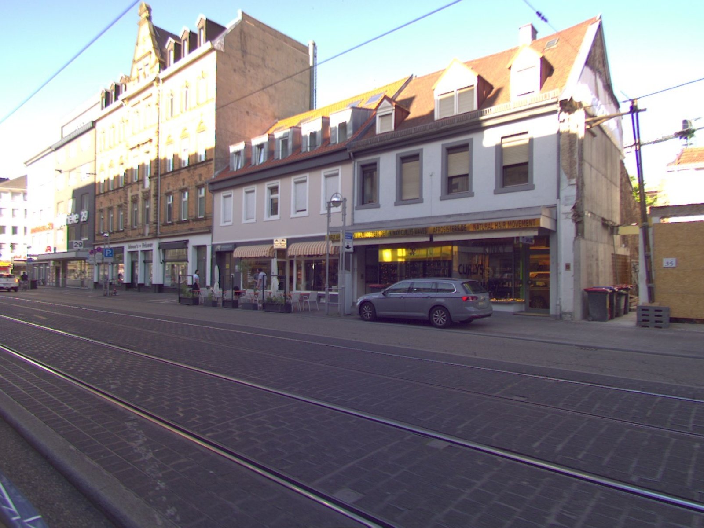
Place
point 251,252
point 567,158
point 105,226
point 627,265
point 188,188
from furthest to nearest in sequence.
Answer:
point 105,226
point 188,188
point 251,252
point 627,265
point 567,158

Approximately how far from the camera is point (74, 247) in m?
42.4

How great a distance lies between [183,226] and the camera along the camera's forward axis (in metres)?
31.4

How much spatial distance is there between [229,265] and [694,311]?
927 inches

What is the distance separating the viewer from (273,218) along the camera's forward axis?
82.7ft

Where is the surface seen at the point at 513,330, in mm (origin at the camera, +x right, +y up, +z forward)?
(4740, -1896, 12957)

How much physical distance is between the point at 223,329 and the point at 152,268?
109ft

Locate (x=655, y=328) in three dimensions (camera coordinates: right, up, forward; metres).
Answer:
(8.81, -1.81, 12.88)

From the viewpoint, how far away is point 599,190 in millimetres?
16666

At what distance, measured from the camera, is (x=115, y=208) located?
39.6m

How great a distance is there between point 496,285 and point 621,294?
222 inches

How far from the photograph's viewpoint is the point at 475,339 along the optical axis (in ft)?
37.4

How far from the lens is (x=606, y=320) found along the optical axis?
46.4 ft

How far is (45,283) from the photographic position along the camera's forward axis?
2107 inches

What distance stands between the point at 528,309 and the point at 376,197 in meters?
9.06

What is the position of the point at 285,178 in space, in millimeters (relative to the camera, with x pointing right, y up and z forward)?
(-3703, 4581, 24290)

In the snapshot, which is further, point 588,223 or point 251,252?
point 251,252

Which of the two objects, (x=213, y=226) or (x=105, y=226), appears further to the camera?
(x=105, y=226)

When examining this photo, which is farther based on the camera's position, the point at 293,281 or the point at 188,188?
the point at 188,188

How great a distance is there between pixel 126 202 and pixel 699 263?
38750 millimetres

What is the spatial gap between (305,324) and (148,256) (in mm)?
27069

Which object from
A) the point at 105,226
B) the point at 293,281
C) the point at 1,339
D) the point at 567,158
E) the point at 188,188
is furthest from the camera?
the point at 105,226

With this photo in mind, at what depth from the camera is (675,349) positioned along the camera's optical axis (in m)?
9.82
